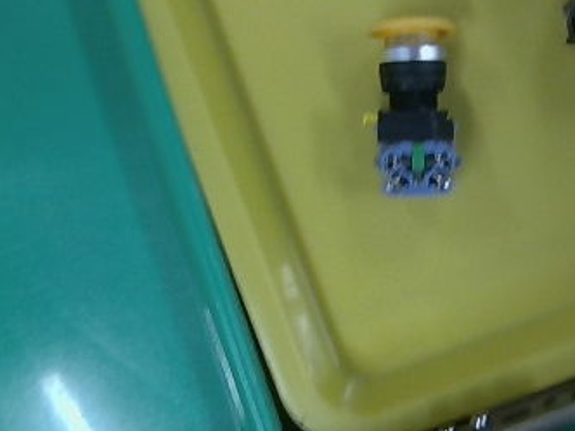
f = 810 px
the spot at pixel <155, 241> z distance from camera ... 373 millimeters
the spot at pixel <45, 267> z distance from camera ... 378 millimeters
the spot at pixel <394, 137> z distance from camera ... 332 millimeters
the spot at pixel <163, 277> z distance from camera ... 372 millimeters
the spot at pixel <534, 317> z distance from camera ... 359 millimeters
the spot at pixel <326, 96> z distance from camera ... 365 millimeters
